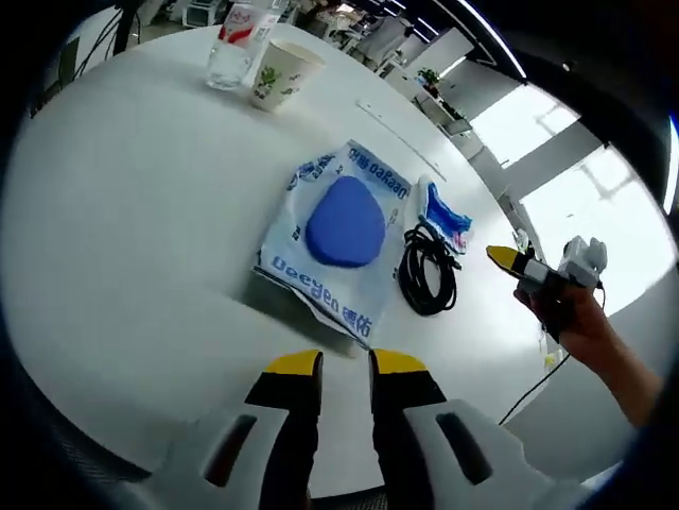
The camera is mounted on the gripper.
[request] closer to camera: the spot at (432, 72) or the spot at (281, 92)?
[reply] the spot at (281, 92)
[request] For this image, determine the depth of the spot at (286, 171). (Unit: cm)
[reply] 19.7 cm
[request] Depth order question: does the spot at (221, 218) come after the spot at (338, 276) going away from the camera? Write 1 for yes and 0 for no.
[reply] 0
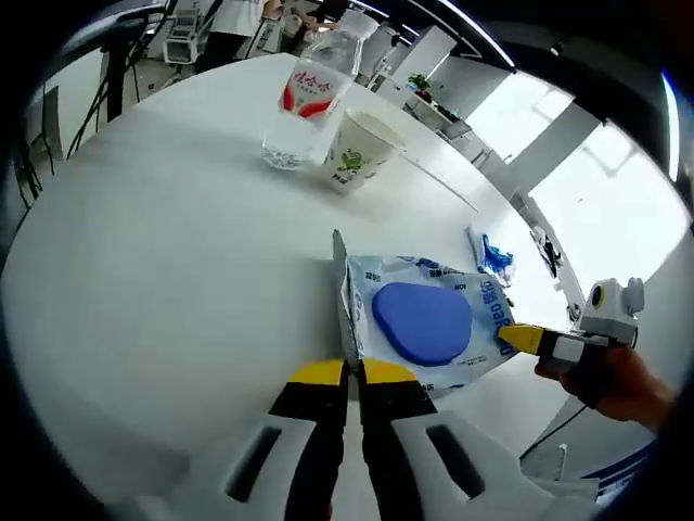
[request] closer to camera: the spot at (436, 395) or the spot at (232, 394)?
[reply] the spot at (232, 394)
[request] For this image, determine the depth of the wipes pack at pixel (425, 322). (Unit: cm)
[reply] 17.6 cm
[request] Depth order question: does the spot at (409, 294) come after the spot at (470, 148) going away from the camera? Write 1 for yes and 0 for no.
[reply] 0
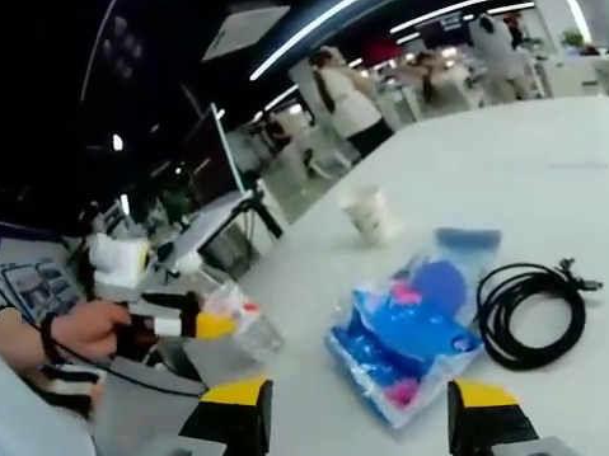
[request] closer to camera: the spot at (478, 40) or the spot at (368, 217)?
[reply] the spot at (368, 217)
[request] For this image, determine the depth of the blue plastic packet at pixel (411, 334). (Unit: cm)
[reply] 21.1 cm
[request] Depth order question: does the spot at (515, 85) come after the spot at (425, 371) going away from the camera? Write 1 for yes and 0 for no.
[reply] 1
